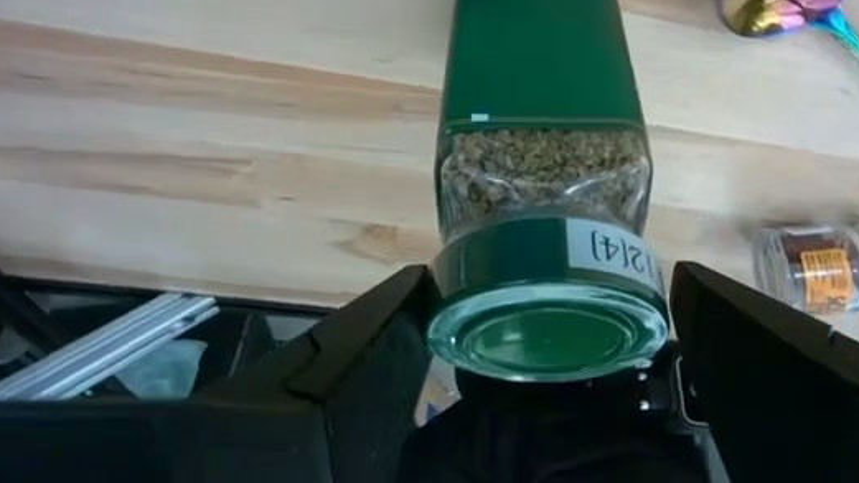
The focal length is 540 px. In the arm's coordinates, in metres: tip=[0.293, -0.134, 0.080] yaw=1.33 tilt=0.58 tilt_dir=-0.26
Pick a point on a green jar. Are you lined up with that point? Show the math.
Green jar: at (546, 155)
Where the gripper would land: (552, 284)
Error right in the picture: about -0.002 m
Error up in the picture: about 0.025 m
Picture right, in the arm's axes = (cos(yaw), sin(yaw)) = (cos(1.33), sin(1.33)) = (0.238, 0.971)
Picture up, in the arm's axes = (-sin(yaw), cos(yaw)) = (-0.971, 0.238)
Move = error right * picture right + error up * picture up = -0.002 * (0.238, 0.971) + 0.025 * (-0.971, 0.238) = (-0.025, 0.004) m
New position = tip + move = (0.293, -0.134) + (-0.025, 0.004) = (0.268, -0.130) m
Distance to move = sqrt((-0.025)^2 + 0.004^2) = 0.025 m
Lined up (within 0.02 m)? 0.025 >= 0.02, so no
